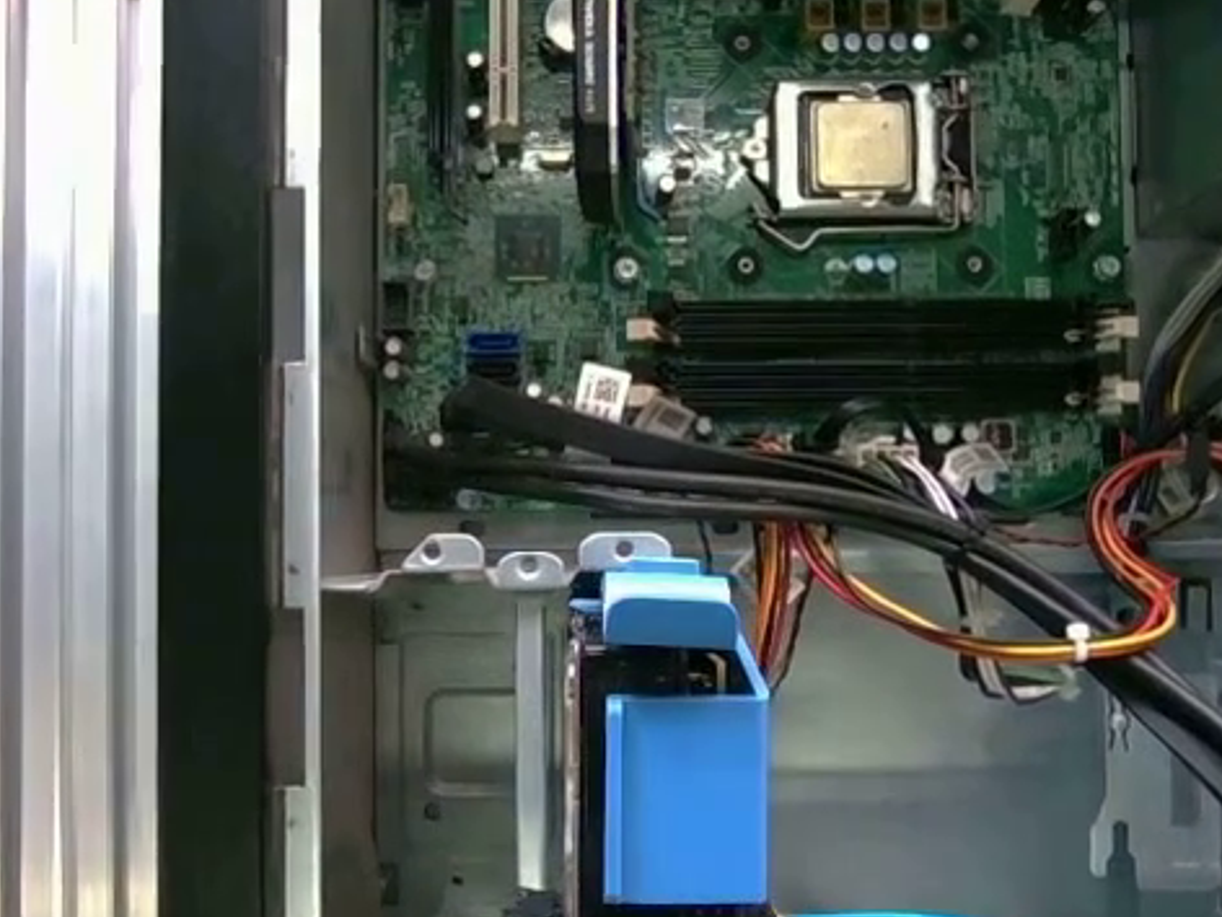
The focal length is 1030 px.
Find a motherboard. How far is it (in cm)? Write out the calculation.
Location: (749, 169)
Edges: (381, 203), (1124, 203)
Span in the image = 1124 − 381 = 743 px
True span ≈ 24.4 cm
Distance = focal length × true span / span in the image = 1030 × 24.4 / 743 = 33.8 cm
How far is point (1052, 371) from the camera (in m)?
0.326
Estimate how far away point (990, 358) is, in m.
0.327
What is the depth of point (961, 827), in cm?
34.3
